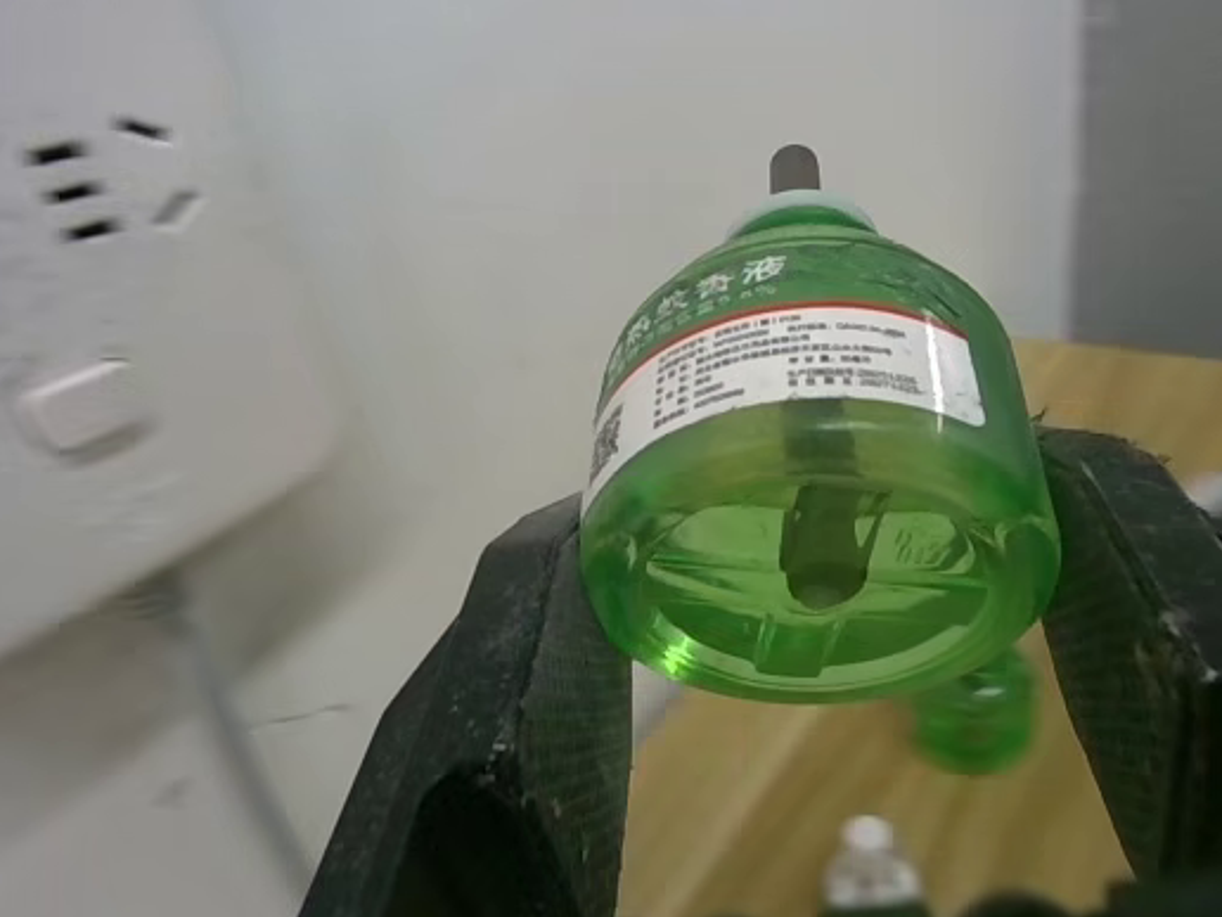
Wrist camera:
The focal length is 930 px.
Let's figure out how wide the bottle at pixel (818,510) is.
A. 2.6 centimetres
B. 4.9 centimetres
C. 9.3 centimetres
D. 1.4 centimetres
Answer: B
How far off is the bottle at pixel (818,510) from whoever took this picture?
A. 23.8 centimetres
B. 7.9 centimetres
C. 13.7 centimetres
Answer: B
